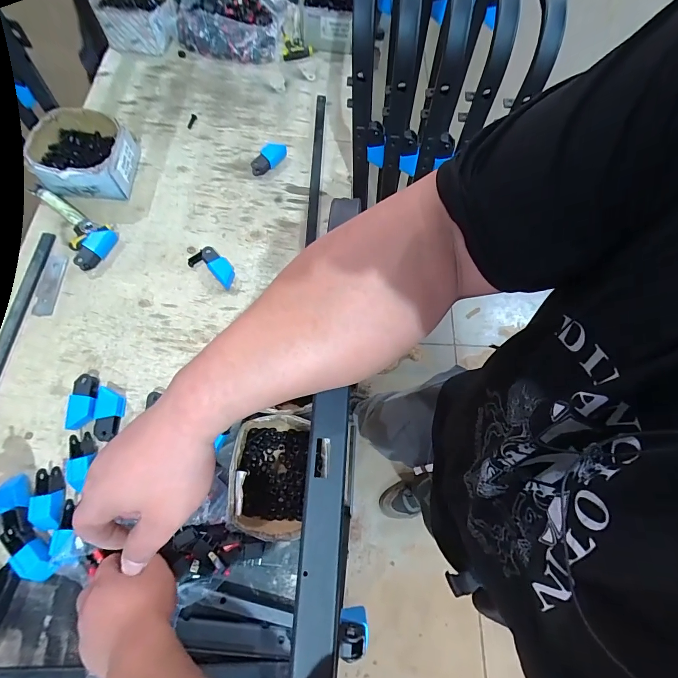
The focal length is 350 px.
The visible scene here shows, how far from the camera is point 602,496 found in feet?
0.667

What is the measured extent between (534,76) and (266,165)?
55.9cm

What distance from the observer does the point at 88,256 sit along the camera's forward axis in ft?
2.219

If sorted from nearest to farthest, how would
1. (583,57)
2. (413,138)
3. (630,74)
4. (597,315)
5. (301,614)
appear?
(630,74) < (597,315) < (301,614) < (583,57) < (413,138)

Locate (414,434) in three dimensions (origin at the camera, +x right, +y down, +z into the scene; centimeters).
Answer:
(14.6, 18.3, 67.4)

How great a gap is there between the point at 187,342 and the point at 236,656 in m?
0.481

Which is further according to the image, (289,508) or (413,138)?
(413,138)

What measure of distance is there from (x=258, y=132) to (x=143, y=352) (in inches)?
25.37

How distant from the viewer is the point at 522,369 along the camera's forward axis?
28.9 centimetres

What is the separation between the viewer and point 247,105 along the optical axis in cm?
96.9

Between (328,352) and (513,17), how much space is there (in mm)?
438

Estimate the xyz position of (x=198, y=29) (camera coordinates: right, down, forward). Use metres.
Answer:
(-0.438, -0.966, 1.092)

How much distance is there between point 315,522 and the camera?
0.261 metres

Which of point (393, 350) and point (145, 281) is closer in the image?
point (393, 350)

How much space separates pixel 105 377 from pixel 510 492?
2.104 feet

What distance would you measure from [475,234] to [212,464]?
24.6cm

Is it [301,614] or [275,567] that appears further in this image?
[275,567]

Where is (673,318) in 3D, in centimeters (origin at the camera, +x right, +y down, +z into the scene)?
(15.4, -1.0, 16.1)

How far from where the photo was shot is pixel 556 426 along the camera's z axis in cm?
22.8

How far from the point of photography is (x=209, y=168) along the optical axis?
83.0 cm

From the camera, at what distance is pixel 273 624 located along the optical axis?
0.496 m

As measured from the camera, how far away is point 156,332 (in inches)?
25.61

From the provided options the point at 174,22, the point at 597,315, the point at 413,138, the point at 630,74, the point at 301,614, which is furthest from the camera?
the point at 174,22
